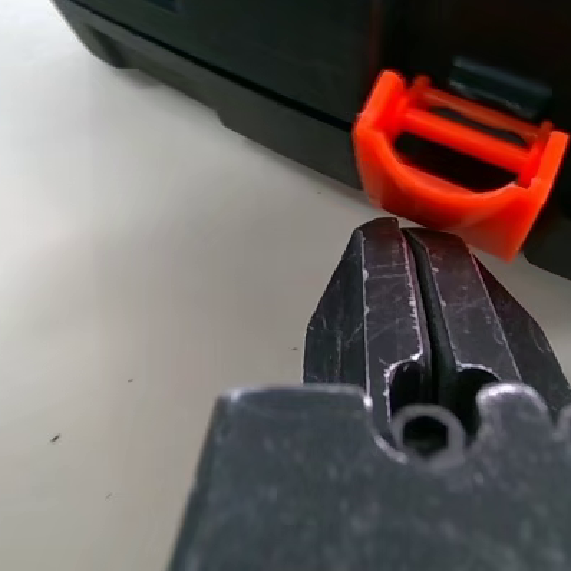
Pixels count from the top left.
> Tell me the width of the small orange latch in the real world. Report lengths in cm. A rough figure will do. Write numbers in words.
Two centimetres
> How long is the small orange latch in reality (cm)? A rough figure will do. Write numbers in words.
Three centimetres
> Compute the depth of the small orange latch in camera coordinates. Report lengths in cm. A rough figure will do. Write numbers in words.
Eight centimetres
